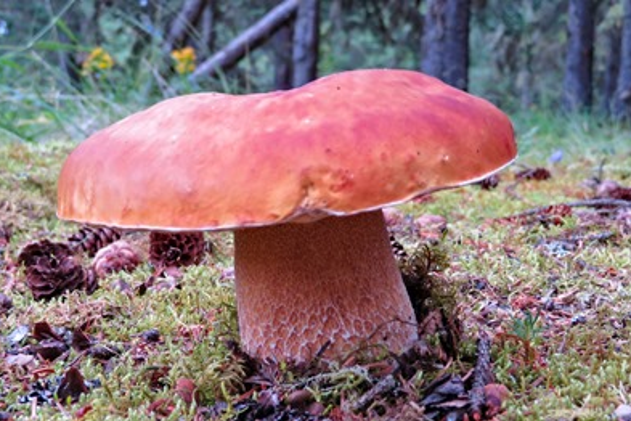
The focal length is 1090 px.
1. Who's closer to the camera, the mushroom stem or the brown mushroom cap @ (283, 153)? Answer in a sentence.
Out of the mushroom stem and the brown mushroom cap @ (283, 153), closest to the camera is the brown mushroom cap.
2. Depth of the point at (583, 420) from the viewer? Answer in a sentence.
The point at (583, 420) sits 12.7 inches from the camera.
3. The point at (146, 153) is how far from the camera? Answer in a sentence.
The point at (146, 153) is at a depth of 12.4 inches.
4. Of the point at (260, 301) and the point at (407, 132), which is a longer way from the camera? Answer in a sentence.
Checking the point at (260, 301) against the point at (407, 132), the farther from the camera turns out to be the point at (260, 301).
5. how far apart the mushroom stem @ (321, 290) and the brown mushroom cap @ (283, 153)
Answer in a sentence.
The segment joining the mushroom stem @ (321, 290) and the brown mushroom cap @ (283, 153) has a length of 2.8 inches.
